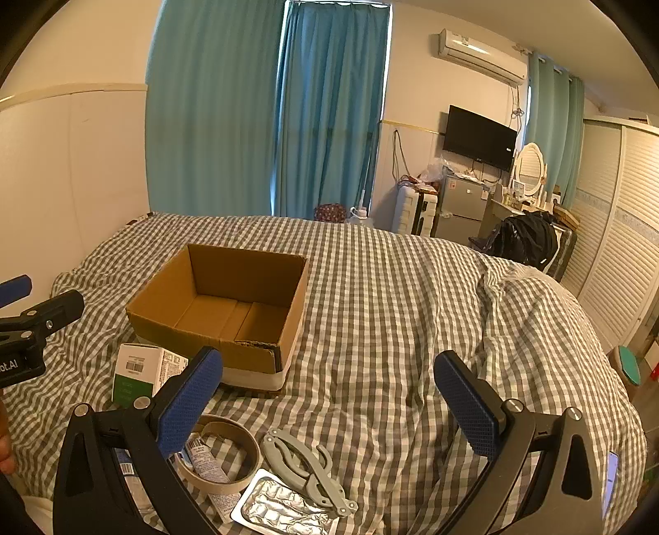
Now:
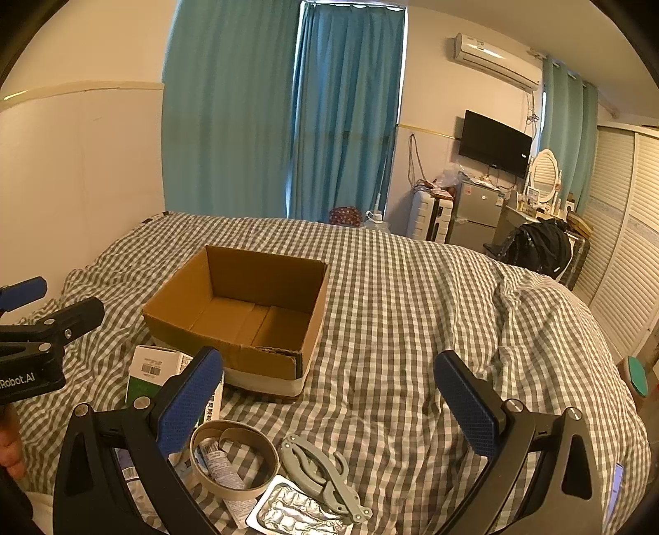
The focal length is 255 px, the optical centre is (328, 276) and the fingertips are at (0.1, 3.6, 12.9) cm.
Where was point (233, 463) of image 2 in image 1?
[217, 458]
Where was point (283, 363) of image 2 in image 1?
[263, 357]
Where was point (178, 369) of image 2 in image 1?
[161, 365]
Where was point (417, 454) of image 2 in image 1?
[402, 446]
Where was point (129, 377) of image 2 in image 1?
[114, 376]
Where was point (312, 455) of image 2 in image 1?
[295, 449]
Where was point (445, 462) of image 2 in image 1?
[430, 454]
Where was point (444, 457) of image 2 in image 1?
[429, 449]
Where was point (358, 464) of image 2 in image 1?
[342, 456]
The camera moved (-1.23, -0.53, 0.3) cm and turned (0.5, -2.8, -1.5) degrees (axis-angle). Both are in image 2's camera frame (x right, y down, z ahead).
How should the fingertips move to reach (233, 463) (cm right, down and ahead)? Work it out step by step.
In image 1: (217, 458)
Lens distortion: too large to triangulate
Estimated depth ≈ 19.0 cm
Right of the camera ≈ -9.5 cm
Down from the camera ≈ 18.7 cm
Offset = (right, down, depth) - fingertips = (-9.5, 18.7, 19.0) - (0.1, 3.6, 12.9) = (-9.6, 15.1, 6.1) cm
If I closed now, would that point be between the fingertips? no
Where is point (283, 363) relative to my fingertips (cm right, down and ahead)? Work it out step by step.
In image 1: (263, 357)
Lens distortion: too large to triangulate
Estimated depth ≈ 25.1 cm
Right of the camera ≈ -4.7 cm
Down from the camera ≈ 9.0 cm
Offset = (right, down, depth) - fingertips = (-4.7, 9.0, 25.1) - (0.1, 3.6, 12.9) = (-4.8, 5.4, 12.2) cm
If I closed now, would that point be between the fingertips? no
